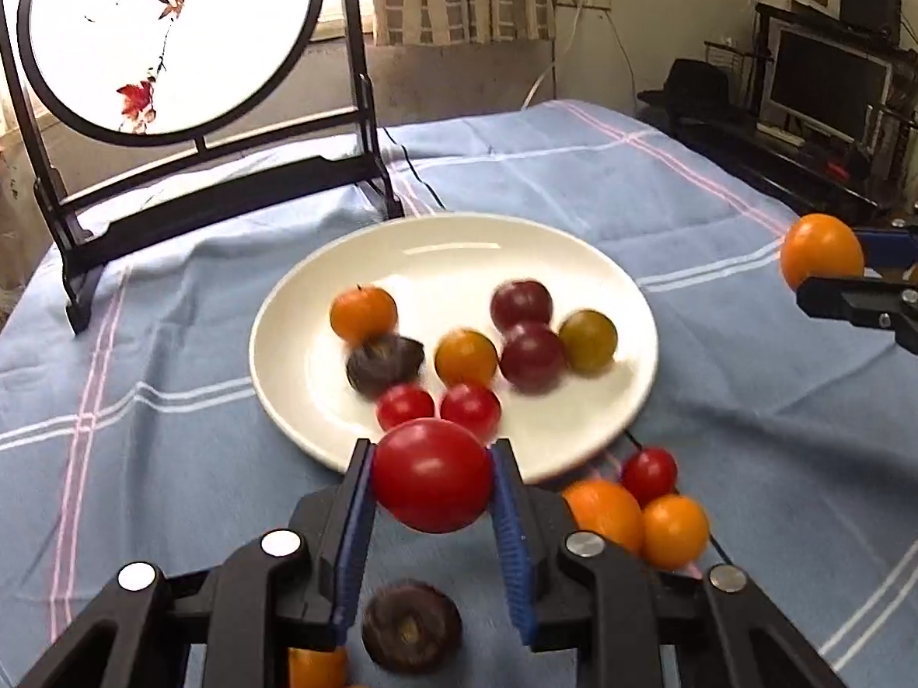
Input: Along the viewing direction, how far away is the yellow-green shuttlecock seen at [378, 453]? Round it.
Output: The camera can't see the yellow-green shuttlecock from here.
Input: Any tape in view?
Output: Nope
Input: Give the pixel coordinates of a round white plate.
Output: [438, 244]
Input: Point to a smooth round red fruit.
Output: [431, 484]
